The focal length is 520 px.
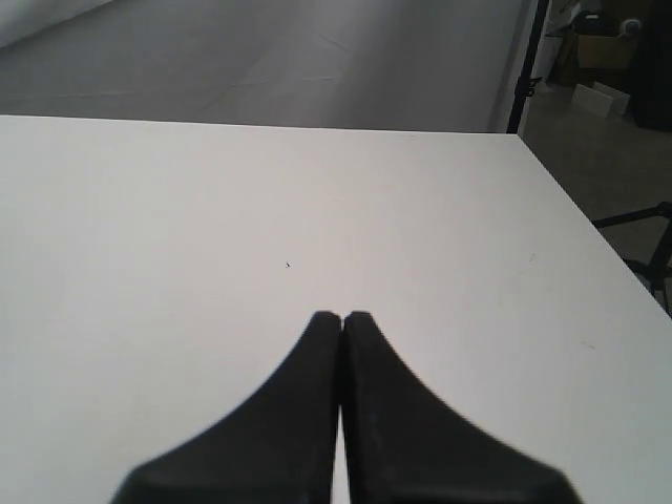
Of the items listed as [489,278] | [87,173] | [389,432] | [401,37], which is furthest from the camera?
[401,37]

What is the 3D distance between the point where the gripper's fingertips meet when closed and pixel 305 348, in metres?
0.028

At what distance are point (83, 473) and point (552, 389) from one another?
0.283 m

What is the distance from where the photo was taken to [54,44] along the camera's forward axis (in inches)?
42.49

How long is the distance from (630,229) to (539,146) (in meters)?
0.703

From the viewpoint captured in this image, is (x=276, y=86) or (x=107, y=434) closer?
(x=107, y=434)

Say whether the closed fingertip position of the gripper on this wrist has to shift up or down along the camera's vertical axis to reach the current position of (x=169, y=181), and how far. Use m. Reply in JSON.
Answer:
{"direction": "up", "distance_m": 0.086}

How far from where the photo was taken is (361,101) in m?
1.183

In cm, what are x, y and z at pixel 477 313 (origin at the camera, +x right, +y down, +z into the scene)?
(10.9, 6.3, 39.7)

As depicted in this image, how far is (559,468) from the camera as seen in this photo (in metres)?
0.295

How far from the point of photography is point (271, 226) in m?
0.481

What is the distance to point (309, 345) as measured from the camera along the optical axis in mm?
97

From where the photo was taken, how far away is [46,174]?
53.3 cm

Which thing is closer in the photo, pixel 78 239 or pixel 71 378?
pixel 71 378

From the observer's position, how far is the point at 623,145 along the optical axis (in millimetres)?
2521

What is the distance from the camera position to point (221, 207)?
50.2 cm

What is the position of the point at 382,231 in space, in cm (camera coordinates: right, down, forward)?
(4.5, 0.0, 48.3)

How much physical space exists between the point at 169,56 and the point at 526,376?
103.9cm

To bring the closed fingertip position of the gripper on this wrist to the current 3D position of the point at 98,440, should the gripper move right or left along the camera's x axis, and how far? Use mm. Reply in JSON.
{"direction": "left", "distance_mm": 132}

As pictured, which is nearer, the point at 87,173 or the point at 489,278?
the point at 489,278

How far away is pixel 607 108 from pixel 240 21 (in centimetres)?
242.9

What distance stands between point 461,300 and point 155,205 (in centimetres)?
29.6

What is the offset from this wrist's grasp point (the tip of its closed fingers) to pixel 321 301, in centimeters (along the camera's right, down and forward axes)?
(-1.2, 2.1, 27.7)

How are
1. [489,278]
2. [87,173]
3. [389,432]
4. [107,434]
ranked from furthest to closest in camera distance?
[87,173] > [489,278] > [107,434] > [389,432]

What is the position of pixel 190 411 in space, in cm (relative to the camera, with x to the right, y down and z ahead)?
(-8.5, 10.7, 30.8)

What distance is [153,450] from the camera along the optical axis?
0.286m

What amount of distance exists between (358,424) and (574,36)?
12.004 ft
